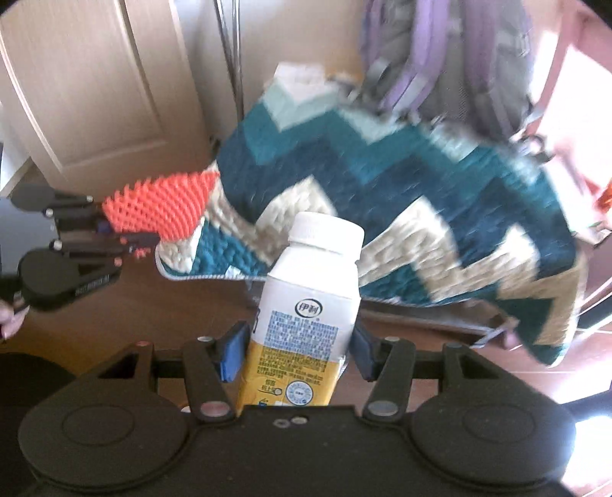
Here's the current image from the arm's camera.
which nearer point (485, 97) or point (269, 40)	point (485, 97)
which nearer point (399, 393) or point (458, 60)	point (399, 393)
which nearer point (367, 244) or point (158, 281)	point (367, 244)
